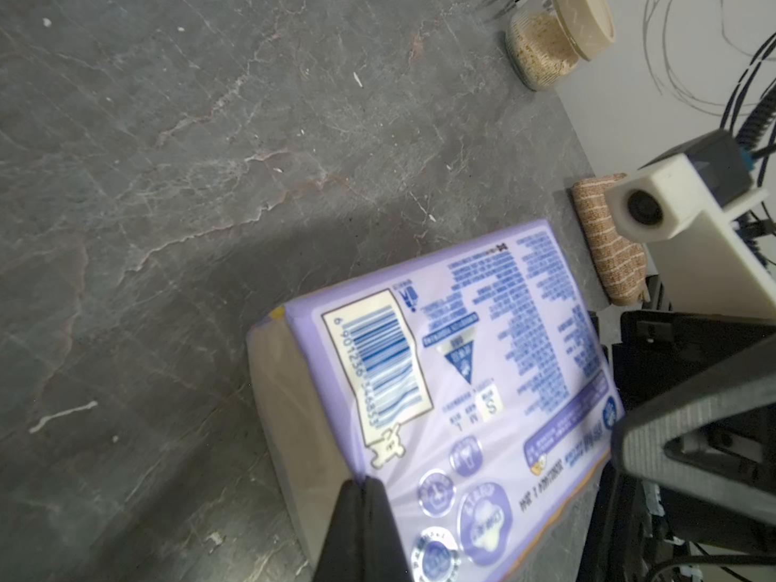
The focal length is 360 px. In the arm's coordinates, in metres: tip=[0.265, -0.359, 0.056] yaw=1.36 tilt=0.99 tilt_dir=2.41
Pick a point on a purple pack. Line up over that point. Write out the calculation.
Purple pack: at (432, 380)
Spot straight below the gripper: (285, 473)
Error right in the image ≈ 0.018 m
Error up in the image ≈ 0.027 m
Image right, in the arm's axes = (cos(yaw), sin(yaw)) = (cos(1.36), sin(1.36)) = (0.209, 0.978)
Image up, in the arm's axes = (-sin(yaw), cos(yaw)) = (-0.978, 0.209)
Move = error right · image right + error up · image up = 0.018 · (0.209, 0.978) + 0.027 · (-0.978, 0.209) = (-0.023, 0.023) m
Target = tip + move = (0.265, -0.359) + (-0.023, 0.023) = (0.242, -0.336) m
Distance to move = √((-0.023)² + 0.023²) = 0.033 m
Lined up already (within 0.02 m)? 0.033 ≥ 0.02, so no
